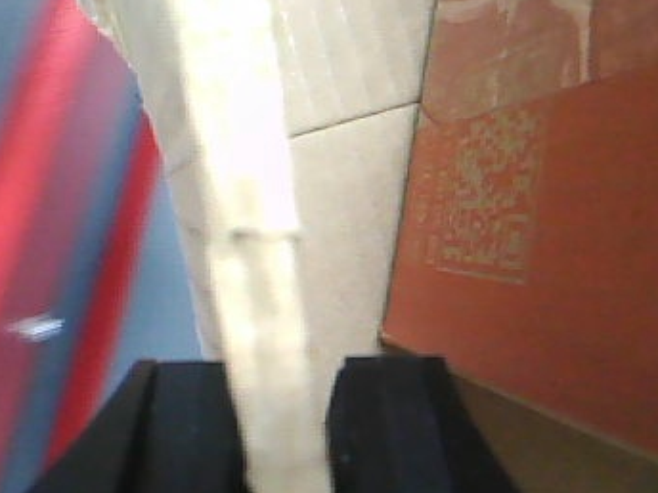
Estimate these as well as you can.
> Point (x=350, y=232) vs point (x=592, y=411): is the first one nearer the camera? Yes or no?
No.
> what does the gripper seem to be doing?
it seems to be gripping or reaching for the edge of a piece of cardboard.
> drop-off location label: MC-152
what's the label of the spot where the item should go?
it should go to MC-152.
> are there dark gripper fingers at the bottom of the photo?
yes, two dark fingers show at the bottom.
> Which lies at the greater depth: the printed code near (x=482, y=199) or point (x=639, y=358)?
The printed code near (x=482, y=199).
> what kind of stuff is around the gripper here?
it's close up among cardboard, with a blurry blue and red striped surface off to the left.
